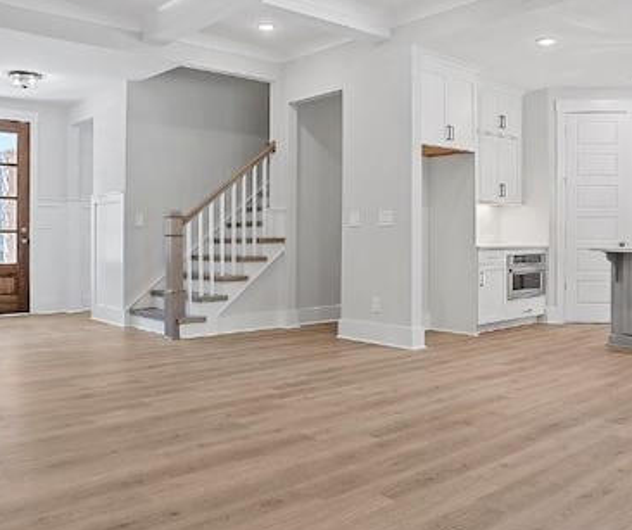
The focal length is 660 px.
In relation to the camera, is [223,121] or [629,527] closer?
[629,527]

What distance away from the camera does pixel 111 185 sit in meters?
7.90

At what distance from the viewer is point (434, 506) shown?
237cm

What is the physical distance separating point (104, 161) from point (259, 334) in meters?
3.08

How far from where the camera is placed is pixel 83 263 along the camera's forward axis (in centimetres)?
925

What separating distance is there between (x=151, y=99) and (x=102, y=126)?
81cm

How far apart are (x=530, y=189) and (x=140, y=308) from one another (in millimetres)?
4748

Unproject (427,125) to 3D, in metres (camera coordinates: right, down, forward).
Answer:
(1.04, -1.30, 6.03)

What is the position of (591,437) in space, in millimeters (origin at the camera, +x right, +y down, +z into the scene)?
(1330, 831, 3154)

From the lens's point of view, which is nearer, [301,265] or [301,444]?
[301,444]

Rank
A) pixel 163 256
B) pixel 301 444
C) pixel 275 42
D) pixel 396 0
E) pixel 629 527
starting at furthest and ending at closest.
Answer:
pixel 163 256
pixel 275 42
pixel 396 0
pixel 301 444
pixel 629 527

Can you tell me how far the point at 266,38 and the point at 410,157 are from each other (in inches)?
77.6

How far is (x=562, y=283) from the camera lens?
7525 millimetres

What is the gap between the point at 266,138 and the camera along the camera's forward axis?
8.73 m

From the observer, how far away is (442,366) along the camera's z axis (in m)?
4.98

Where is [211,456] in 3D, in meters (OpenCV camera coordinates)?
(-0.46, 0.84, 2.95)

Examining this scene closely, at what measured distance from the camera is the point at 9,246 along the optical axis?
28.7 ft

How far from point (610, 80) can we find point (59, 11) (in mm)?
5608

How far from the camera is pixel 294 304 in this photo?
24.0ft

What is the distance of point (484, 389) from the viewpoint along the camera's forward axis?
13.8 feet

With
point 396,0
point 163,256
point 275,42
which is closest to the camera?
point 396,0

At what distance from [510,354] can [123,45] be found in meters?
4.42

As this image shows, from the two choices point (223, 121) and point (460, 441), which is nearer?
point (460, 441)
